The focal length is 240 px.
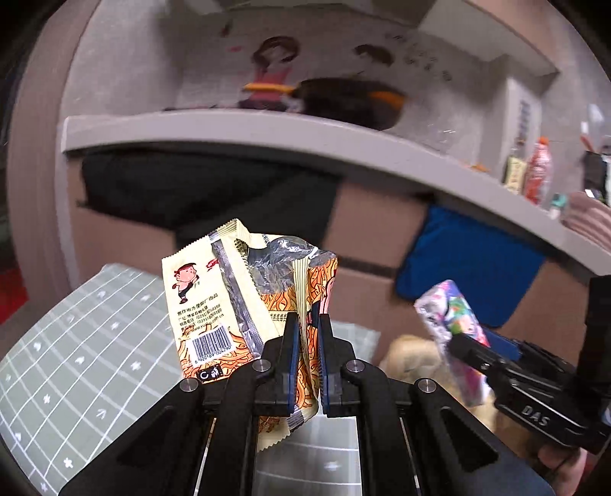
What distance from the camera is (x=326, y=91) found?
0.457 metres

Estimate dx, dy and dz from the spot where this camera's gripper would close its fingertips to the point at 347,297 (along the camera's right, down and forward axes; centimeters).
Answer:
(7.6, 3.8, 29.9)

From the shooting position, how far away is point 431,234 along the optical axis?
355mm

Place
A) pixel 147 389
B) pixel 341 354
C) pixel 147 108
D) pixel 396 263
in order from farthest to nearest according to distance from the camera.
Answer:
1. pixel 147 108
2. pixel 396 263
3. pixel 147 389
4. pixel 341 354

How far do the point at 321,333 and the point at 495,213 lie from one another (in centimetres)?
41.7

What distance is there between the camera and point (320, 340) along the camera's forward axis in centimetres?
9.9

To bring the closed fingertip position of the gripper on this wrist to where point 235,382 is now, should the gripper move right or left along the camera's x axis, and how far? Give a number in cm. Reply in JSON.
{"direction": "left", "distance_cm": 2.4}

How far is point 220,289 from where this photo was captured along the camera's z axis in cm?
14.3

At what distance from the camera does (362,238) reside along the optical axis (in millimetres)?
385

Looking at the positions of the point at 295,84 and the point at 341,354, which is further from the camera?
the point at 295,84

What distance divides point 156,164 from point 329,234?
0.353 meters

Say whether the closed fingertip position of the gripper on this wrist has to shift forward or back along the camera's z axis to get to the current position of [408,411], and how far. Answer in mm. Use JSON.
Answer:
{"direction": "back", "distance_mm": 65}

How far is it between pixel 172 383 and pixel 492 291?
23.42 inches

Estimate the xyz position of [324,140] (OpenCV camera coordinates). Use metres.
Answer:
(0.025, -0.168, 0.308)

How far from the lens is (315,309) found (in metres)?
0.129

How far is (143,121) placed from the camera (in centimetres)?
31.0

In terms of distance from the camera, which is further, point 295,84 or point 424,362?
point 295,84

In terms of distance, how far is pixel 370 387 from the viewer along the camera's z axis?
0.222 ft

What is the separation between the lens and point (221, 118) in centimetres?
30.5

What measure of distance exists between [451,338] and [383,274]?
0.878 feet

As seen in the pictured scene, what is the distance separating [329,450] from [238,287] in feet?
0.749

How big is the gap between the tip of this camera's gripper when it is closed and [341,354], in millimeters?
44

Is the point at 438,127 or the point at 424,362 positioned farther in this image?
the point at 438,127

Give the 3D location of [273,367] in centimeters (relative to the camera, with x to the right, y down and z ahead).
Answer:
(-1.2, 4.1, 8.0)

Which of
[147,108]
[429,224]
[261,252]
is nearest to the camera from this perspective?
[261,252]

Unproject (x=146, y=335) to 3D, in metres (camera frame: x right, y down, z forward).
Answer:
(-0.256, 0.124, 0.297)

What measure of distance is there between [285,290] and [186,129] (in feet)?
1.143
